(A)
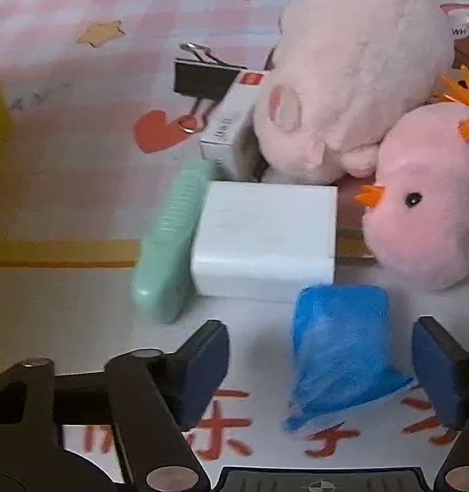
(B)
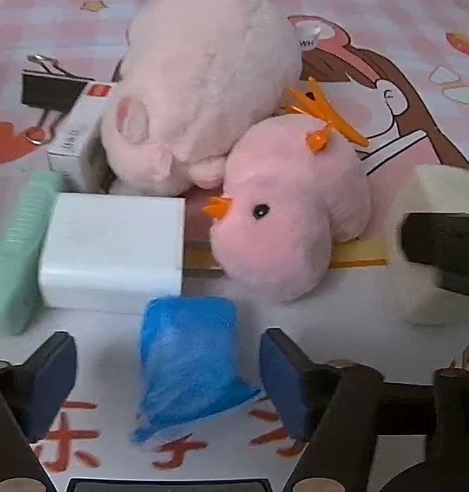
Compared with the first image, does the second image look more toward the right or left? right
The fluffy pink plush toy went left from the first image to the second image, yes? yes
